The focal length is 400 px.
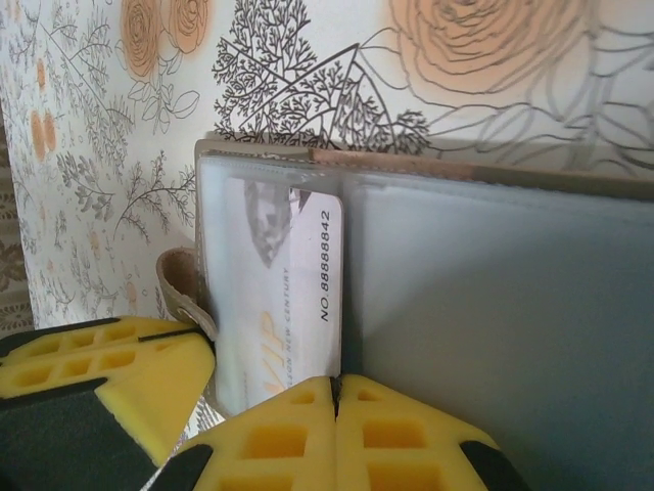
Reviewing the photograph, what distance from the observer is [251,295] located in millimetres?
117

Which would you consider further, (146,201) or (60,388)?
(146,201)

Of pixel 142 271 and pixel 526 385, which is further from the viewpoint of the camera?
pixel 142 271

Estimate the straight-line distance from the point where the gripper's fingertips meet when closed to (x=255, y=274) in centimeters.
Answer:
4.1

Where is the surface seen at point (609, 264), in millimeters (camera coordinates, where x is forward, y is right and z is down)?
(56, 39, 3)

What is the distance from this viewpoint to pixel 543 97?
0.213 feet

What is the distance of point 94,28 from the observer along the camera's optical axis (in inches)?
7.74

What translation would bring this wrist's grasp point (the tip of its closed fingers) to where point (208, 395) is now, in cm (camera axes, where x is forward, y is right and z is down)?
(6.9, -5.1, 2.6)

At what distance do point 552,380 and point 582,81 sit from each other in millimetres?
47

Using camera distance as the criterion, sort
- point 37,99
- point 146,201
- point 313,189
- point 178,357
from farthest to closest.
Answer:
point 37,99
point 146,201
point 178,357
point 313,189

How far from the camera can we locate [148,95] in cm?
16.5

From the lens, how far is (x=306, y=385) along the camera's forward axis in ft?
0.28

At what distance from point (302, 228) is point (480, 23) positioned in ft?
0.18

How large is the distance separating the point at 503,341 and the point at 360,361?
0.04 m

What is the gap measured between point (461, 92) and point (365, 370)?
0.204ft

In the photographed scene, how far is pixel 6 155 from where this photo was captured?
460 mm

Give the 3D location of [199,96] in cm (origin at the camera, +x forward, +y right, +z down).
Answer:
(13.7, -4.5, -5.1)

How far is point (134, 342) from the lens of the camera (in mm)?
140

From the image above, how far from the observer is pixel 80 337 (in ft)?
0.47

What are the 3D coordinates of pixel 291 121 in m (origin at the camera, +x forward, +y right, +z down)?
(0.107, -0.010, -0.033)

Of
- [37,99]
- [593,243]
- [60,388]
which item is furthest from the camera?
[37,99]

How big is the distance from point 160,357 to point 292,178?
0.255 feet

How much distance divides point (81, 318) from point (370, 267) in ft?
0.98

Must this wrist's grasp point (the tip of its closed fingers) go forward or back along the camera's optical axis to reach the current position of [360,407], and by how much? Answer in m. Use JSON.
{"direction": "back", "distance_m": 0.018}

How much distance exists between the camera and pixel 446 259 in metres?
0.07

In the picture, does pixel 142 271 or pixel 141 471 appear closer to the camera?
pixel 141 471

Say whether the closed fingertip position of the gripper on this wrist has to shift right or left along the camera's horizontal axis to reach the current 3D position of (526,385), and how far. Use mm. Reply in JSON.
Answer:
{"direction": "right", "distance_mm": 32}
